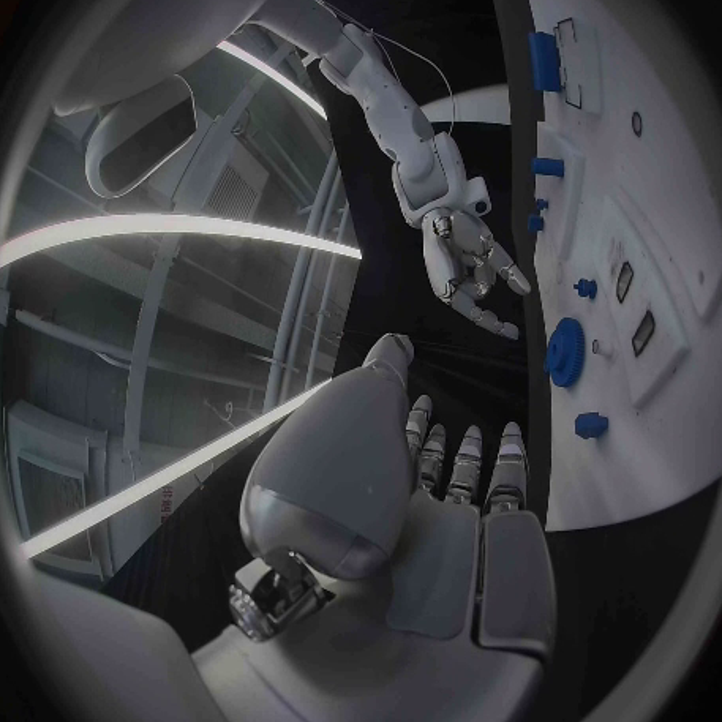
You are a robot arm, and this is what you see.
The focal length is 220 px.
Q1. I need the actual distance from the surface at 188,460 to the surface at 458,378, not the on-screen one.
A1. 1.83 m

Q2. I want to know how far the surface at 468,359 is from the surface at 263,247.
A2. 2.45 m

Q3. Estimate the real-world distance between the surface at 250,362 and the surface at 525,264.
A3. 2.55 m

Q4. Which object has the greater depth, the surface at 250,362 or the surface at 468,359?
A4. The surface at 250,362

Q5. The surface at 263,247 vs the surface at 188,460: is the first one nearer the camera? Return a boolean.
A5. False

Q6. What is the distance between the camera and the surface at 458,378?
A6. 1.00 m

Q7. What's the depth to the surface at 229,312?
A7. 2.13 m

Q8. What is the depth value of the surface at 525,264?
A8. 0.39 m

